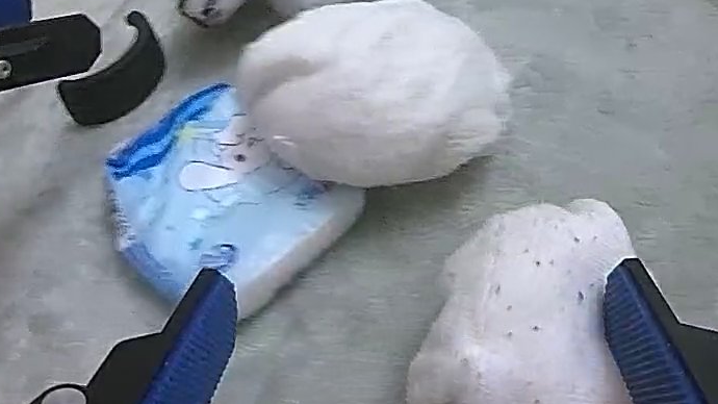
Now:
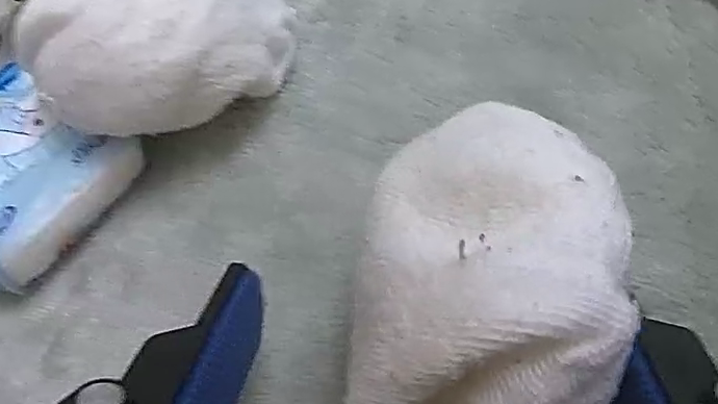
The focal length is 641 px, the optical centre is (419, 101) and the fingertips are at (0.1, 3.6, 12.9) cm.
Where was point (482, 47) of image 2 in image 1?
[678, 126]
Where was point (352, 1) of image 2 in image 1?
[553, 70]
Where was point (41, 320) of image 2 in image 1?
[250, 358]
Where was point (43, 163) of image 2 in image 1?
[254, 202]
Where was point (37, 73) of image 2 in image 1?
[269, 113]
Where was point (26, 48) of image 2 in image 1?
[254, 86]
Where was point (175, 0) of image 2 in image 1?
[428, 61]
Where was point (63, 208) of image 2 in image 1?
[289, 251]
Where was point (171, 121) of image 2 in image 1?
[408, 175]
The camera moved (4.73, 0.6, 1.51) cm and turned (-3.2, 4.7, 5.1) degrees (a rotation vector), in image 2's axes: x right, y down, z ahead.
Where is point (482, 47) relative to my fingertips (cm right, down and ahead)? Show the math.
Match in image 1: (678, 126)
Lens distortion: too large to triangulate
Depth ≈ 18.1 cm
Right of the camera = (x - centre x) · depth / focal length = (482 - 419) · 18.1 / 641 = 1.8 cm
Down from the camera = (y - centre y) · depth / focal length = (47 - 101) · 18.1 / 641 = -1.5 cm
From the fingertips = (right, down, depth) - fingertips = (1.8, -1.5, 18.1) - (0.1, 3.6, 12.9) = (1.7, -5.1, 5.2) cm
If I closed now, would that point be between the fingertips? no
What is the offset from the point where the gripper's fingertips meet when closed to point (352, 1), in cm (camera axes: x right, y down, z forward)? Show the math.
Match in image 1: (553, 70)
Lens distortion: small
With the camera's turn undone = (553, 70) rotated by (3.2, -4.7, -5.1) degrees = (495, 25)
Shift in x = 495 - 352 = 143 px
Pixels from centre = 495 - 419 = 76 px
Depth = (focal length · move right - pixels from centre · move ahead) / shift = (641 · 4.73 - 76 · 1.51) / 143 = (3031.93 - 114.76) / 143 = 2917.17 / 143 = 20.4 cm
Right of the camera = (x - centre x) · depth / focal length = (352 - 419) · 20.4 / 641 = -2.1 cm
Down from the camera = (y - centre y) · depth / focal length = (1 - 101) · 20.4 / 641 = -3.2 cm
From the fingertips = (right, down, depth) - fingertips = (-2.1, -3.2, 20.4) - (0.1, 3.6, 12.9) = (-2.2, -6.8, 7.5) cm
If I closed now, would that point be between the fingertips? no
